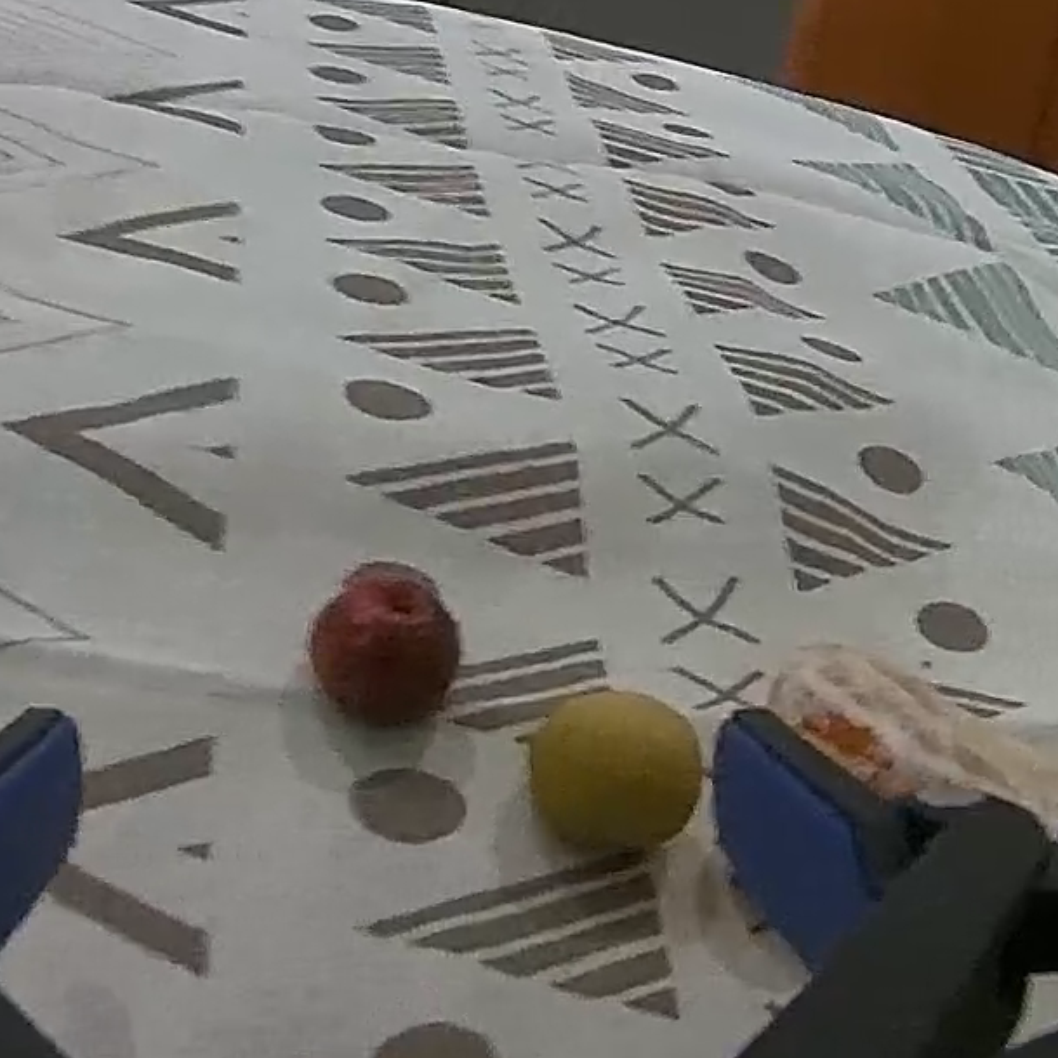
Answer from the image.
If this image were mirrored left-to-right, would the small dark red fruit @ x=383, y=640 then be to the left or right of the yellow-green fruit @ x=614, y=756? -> right
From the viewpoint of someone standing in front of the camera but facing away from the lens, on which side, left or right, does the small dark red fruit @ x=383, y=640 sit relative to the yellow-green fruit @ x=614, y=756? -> left
